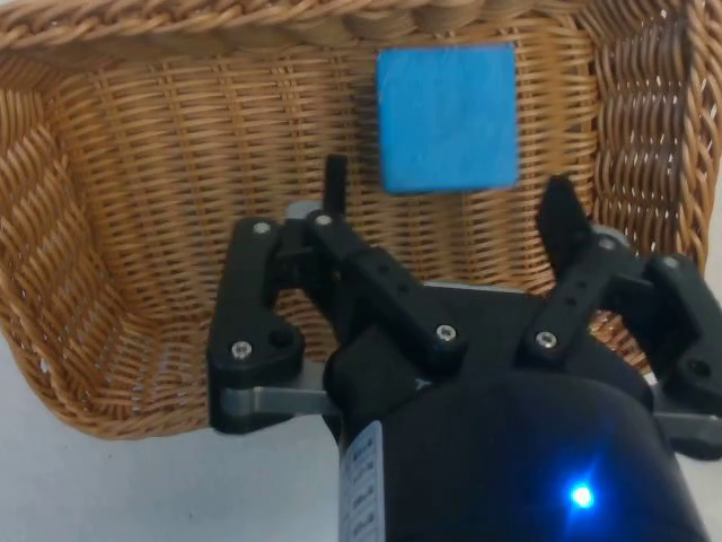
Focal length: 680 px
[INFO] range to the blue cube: 24.8 cm.
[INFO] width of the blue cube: 5.0 cm.
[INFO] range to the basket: 29.9 cm.
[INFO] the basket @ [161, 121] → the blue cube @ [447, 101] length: 12.8 cm.
